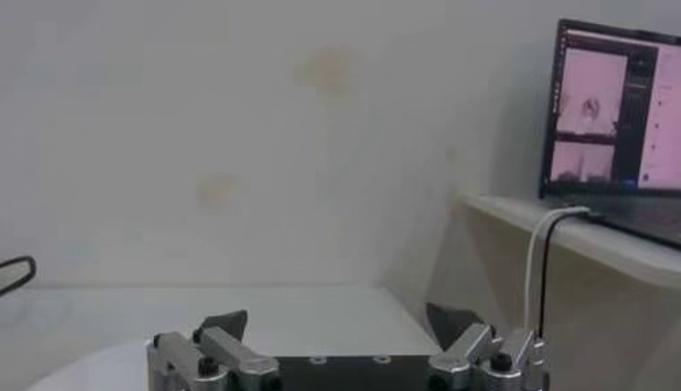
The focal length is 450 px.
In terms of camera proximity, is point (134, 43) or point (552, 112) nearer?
point (134, 43)

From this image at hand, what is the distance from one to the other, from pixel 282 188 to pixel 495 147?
35.3 centimetres

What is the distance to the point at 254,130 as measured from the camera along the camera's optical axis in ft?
2.04

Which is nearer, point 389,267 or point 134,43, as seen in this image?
point 134,43

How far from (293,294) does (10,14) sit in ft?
1.66

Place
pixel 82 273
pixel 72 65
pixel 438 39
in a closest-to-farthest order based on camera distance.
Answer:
pixel 72 65 → pixel 82 273 → pixel 438 39

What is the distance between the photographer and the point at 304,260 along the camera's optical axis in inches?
26.91

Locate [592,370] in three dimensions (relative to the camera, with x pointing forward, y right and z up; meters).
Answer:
(0.863, 0.486, -0.338)

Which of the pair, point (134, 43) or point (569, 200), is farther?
point (569, 200)

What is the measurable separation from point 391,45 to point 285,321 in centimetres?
41.4

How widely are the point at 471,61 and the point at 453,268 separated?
0.34m

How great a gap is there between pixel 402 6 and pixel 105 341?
578 mm

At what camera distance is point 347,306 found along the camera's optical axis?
63.0 cm

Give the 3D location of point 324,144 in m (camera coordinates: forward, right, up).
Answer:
(0.654, -0.025, 0.073)

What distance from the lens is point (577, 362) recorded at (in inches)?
33.36

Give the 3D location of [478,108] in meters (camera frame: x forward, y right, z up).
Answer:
(0.710, 0.214, 0.135)

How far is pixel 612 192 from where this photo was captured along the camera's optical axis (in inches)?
28.53

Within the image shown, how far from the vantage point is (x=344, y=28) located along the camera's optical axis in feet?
2.05

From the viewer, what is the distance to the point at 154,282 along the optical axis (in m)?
0.62

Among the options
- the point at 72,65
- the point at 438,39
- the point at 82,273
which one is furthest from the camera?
the point at 438,39

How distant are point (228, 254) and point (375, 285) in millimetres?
244

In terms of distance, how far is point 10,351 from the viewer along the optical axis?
0.44 metres

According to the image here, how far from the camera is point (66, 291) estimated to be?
578mm
